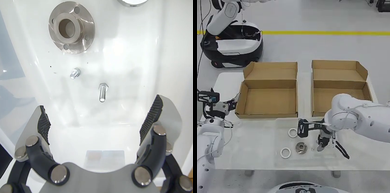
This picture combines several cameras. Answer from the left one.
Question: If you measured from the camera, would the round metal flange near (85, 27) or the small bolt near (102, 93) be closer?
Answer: round metal flange

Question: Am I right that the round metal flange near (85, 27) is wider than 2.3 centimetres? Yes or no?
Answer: yes

